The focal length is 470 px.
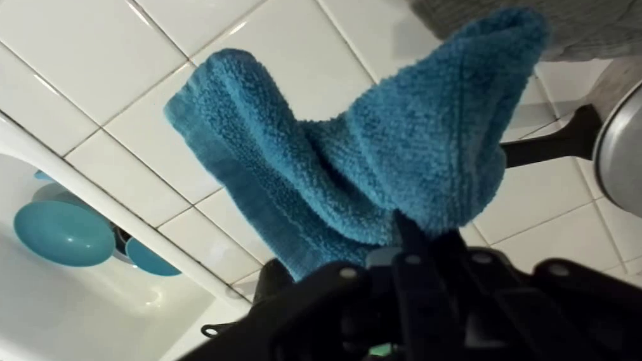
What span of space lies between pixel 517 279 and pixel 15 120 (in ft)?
1.468

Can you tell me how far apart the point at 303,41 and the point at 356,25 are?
0.142ft

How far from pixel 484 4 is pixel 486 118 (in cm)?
7.9

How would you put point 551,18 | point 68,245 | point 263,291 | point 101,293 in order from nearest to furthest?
1. point 551,18
2. point 263,291
3. point 68,245
4. point 101,293

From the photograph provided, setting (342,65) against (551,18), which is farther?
(342,65)

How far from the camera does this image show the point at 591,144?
0.356m

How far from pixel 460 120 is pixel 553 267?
0.051 meters

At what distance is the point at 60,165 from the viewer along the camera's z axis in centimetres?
44.9

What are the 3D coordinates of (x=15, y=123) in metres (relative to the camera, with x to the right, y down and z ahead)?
(-0.269, -0.050, 0.424)

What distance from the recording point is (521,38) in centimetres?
14.5

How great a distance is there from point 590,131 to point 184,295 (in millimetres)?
726

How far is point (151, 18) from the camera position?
36.0cm

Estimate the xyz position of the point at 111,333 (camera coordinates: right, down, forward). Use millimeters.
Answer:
(-371, 271, 840)

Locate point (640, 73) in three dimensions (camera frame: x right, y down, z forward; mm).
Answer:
(226, -76, 321)

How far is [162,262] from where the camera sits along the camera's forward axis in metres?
0.761

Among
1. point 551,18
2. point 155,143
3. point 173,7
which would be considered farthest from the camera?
point 155,143

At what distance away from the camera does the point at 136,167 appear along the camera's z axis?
44.9 cm

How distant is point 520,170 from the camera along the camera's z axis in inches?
17.25

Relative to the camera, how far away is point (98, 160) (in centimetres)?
44.6

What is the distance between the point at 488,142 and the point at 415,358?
3.80 inches

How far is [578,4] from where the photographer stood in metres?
0.198

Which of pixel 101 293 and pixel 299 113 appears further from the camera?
pixel 101 293
